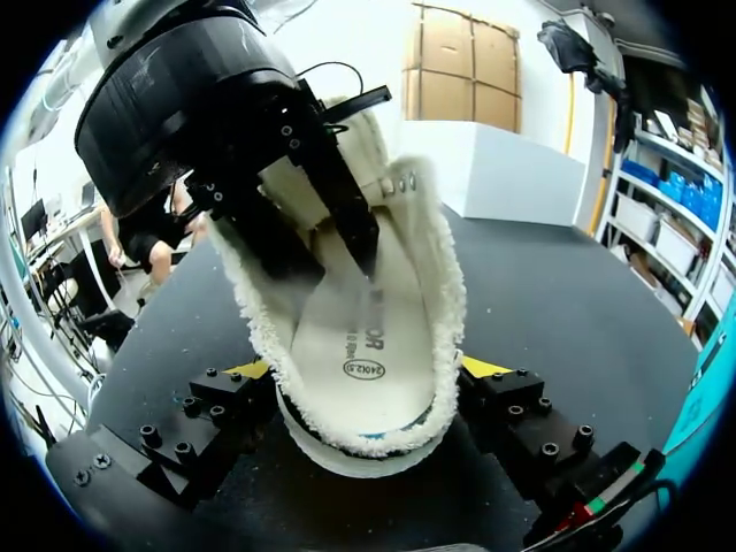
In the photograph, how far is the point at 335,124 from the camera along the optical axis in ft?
0.324

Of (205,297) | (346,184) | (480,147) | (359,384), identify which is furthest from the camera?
(480,147)

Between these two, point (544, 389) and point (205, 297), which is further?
point (205, 297)

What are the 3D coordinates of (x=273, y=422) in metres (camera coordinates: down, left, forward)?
(0.072, 0.046, 0.094)

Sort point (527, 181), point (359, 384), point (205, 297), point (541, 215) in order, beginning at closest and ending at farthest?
point (359, 384) < point (205, 297) < point (527, 181) < point (541, 215)

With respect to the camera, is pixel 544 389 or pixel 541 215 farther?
pixel 541 215

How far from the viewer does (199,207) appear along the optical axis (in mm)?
98

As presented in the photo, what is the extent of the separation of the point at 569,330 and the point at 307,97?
23.5 centimetres

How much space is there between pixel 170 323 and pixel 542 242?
17.16 inches

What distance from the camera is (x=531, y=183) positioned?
0.309m

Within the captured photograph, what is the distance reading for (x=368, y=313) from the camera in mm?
124

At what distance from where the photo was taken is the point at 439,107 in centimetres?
111.3

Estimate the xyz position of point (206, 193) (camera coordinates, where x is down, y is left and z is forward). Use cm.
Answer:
(-3.8, 7.8, 9.4)

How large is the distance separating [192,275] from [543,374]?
0.299 meters

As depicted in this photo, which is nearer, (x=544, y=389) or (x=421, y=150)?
(x=544, y=389)

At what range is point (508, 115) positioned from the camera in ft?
3.744

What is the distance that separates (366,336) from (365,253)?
4.8cm

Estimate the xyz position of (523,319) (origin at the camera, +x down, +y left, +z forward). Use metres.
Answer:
(0.036, -0.120, 0.157)

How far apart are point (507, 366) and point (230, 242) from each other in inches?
6.76

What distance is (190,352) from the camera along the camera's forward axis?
12.0 centimetres

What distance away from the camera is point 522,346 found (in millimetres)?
134

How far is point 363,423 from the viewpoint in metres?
0.073

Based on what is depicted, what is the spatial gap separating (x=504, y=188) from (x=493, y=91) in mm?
1385
